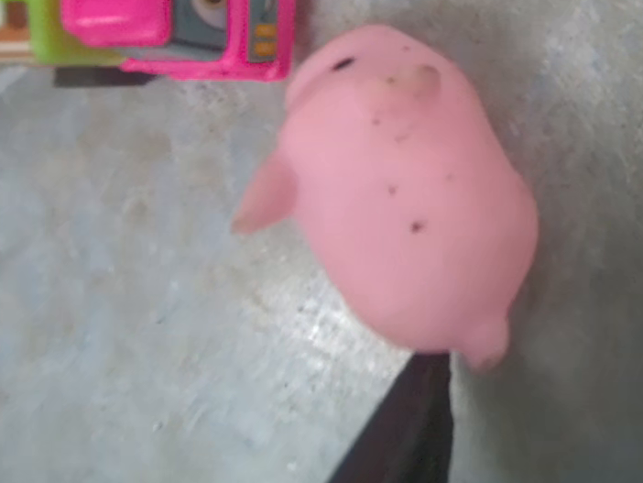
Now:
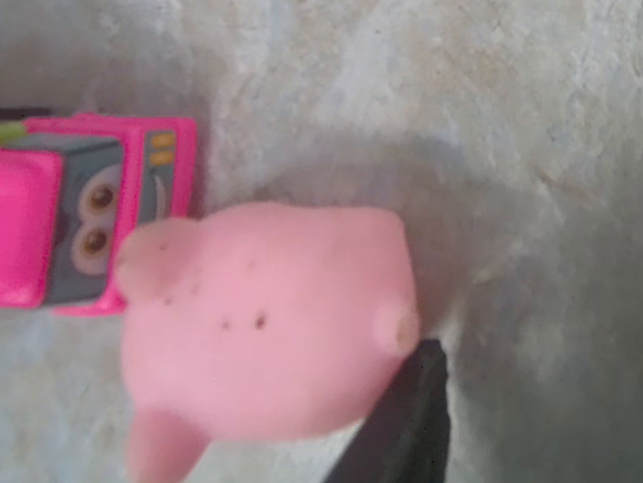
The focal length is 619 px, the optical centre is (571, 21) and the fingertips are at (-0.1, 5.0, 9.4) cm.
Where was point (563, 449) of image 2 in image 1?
[589, 233]
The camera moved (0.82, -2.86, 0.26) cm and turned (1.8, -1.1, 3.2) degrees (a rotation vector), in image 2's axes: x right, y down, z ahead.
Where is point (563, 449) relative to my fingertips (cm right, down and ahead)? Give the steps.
Same point in image 1: (589, 233)
Lens distortion: small
Corrected for the turn = (589, 233) rotated by (-1.8, 1.1, -3.2) degrees = (614, 253)
Shift in y = 253 - 449 = -196 px
Pixels from centre = 253 - 21 = 232 px
Depth = (focal length × move down - pixels from centre × move ahead) / shift = (619 × (-2.86) - 232 × 0.26) / (-196) = (-1770.34 - 60.32) / (-196) = -1830.66 / (-196) = 9.3 cm
Right of the camera ≈ -0.1 cm
Down from the camera ≈ 6.1 cm
From the fingertips = (right, down, depth) - fingertips = (-0.1, 6.1, 9.3) - (-0.1, 5.0, 9.4) = (0.0, 1.1, -0.1) cm
If I closed now, would that point be between the fingertips? yes
